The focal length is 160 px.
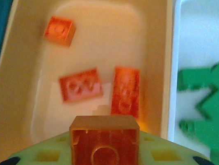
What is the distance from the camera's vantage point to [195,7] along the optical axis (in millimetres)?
202

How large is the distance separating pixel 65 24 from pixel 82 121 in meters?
0.171

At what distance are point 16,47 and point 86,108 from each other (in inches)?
4.18

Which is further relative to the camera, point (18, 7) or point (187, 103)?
point (187, 103)

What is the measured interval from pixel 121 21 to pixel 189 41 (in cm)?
9.6

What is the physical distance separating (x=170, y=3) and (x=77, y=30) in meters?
0.121

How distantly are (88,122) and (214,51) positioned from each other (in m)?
0.219

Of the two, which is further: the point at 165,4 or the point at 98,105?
the point at 98,105

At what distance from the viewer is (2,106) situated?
0.504 ft

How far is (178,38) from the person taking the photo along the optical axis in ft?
0.514

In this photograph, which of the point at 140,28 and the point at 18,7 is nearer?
the point at 18,7

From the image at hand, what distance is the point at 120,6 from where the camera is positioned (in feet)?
0.737

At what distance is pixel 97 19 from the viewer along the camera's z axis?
22.3 cm

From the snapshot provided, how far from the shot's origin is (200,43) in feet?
0.722

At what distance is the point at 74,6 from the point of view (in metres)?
0.220

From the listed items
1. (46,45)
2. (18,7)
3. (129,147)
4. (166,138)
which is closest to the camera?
(129,147)

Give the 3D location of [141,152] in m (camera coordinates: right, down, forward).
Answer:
(0.013, 0.029, 0.068)

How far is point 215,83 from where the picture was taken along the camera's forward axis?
0.196 metres

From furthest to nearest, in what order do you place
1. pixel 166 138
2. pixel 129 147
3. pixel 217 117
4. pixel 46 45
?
pixel 46 45
pixel 217 117
pixel 166 138
pixel 129 147

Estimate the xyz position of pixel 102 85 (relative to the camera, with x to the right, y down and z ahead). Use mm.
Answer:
(-9, 4, 208)

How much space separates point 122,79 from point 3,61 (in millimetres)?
125

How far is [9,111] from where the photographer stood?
0.535ft

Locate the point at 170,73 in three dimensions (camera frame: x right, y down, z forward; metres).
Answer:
(0.055, -0.008, 0.149)
